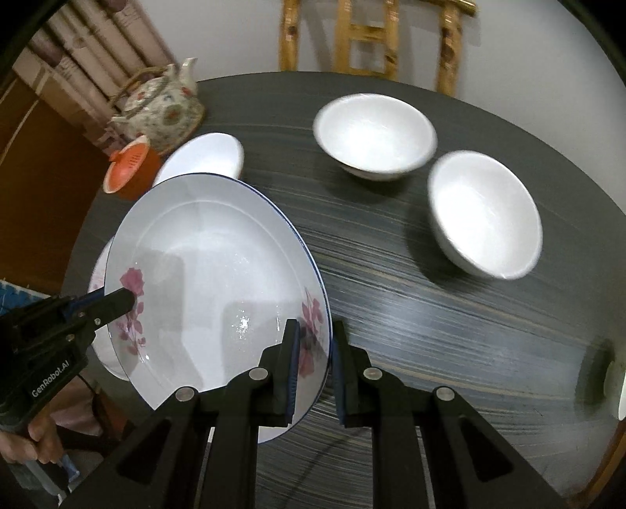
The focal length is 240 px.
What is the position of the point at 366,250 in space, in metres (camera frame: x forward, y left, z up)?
(0.211, -0.047, 0.013)

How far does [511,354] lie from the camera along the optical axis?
16.0 cm

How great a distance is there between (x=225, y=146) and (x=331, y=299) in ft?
0.625

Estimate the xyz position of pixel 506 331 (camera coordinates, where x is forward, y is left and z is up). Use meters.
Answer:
(0.167, -0.182, -0.062)

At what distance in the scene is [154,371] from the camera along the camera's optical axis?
0.443 ft

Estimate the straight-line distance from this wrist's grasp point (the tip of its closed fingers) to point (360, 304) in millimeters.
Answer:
80

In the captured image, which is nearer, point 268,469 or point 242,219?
point 242,219

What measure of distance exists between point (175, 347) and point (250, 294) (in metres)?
0.072

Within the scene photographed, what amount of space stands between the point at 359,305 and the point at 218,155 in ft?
0.699

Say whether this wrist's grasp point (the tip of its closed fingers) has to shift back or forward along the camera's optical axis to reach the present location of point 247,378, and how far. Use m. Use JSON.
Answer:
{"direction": "back", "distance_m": 0.056}

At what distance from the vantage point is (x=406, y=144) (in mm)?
203

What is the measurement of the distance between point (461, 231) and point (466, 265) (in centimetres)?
5.3

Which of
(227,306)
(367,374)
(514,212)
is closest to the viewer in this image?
(367,374)

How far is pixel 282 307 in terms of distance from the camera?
129mm

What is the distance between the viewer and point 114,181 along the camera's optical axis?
214 mm

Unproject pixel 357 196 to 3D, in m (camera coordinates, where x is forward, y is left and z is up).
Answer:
(0.228, -0.044, 0.067)

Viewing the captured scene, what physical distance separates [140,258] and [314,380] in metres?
0.143

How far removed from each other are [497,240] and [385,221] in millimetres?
112

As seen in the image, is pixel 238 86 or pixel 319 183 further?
pixel 238 86

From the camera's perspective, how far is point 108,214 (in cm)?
29.4

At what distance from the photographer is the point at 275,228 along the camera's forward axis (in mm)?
120

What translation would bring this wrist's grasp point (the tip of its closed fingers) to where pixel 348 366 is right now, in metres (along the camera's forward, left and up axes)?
(-0.048, -0.012, 0.000)

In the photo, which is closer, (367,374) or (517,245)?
(367,374)

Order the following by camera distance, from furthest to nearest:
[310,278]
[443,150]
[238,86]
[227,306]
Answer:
[238,86] > [443,150] > [227,306] > [310,278]

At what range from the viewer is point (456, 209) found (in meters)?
0.189

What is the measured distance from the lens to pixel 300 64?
480mm

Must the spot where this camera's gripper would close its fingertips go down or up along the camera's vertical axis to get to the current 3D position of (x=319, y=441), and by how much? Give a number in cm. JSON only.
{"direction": "down", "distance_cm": 11.6}
